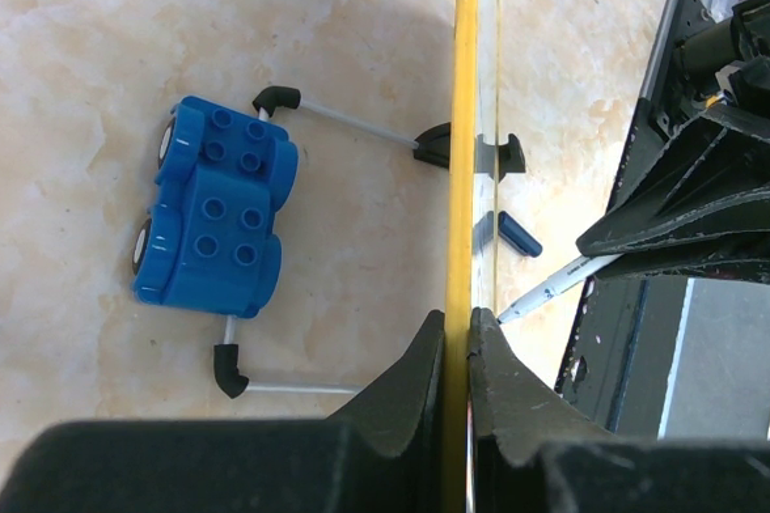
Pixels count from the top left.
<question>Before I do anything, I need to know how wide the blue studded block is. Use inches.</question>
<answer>2.0 inches</answer>
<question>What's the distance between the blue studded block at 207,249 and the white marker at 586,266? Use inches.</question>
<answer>6.5 inches</answer>
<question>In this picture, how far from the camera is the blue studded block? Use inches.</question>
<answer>9.2 inches</answer>
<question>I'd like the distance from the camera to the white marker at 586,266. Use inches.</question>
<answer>10.2 inches</answer>
